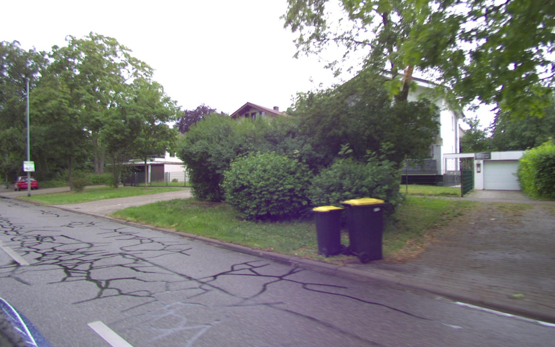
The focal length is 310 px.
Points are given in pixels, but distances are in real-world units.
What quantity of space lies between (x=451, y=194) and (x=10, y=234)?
17.3 meters

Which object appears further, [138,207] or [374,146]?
[138,207]

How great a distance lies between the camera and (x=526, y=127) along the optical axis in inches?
1646

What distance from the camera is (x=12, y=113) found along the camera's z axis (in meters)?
32.7

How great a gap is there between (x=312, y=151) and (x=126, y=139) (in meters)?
18.5

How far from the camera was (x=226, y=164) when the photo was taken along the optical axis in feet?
35.5

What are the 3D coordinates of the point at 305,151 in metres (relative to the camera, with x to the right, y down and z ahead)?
(0.81, -0.62, 9.15)

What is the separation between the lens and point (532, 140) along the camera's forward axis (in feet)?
133

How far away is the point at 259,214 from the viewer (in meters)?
8.78

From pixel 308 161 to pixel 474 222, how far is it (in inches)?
195

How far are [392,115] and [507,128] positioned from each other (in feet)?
145

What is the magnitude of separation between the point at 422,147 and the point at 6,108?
40.4m

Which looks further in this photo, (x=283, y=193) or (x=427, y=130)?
(x=427, y=130)

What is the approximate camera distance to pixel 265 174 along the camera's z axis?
349 inches

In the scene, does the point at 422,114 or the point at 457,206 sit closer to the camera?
the point at 422,114

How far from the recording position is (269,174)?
8698mm

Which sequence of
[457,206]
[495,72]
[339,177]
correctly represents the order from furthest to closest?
[457,206], [339,177], [495,72]

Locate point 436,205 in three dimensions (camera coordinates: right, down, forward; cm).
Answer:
(596, 115, 1194)

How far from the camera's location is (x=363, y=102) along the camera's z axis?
30.5ft

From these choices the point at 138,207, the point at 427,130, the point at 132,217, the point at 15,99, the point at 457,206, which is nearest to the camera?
the point at 427,130

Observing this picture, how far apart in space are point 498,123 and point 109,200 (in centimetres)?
5973

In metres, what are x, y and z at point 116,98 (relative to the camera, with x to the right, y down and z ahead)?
(-12.67, -5.71, 24.40)

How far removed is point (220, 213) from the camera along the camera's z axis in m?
10.6
